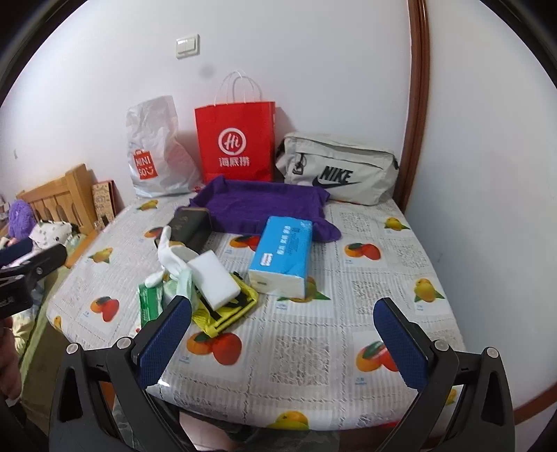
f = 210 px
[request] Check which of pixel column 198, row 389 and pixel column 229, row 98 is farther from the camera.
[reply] Pixel column 229, row 98
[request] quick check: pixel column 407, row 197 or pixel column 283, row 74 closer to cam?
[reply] Pixel column 283, row 74
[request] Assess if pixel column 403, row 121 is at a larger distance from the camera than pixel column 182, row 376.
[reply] Yes
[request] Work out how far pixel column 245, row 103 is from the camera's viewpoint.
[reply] Roughly 51.6 cm
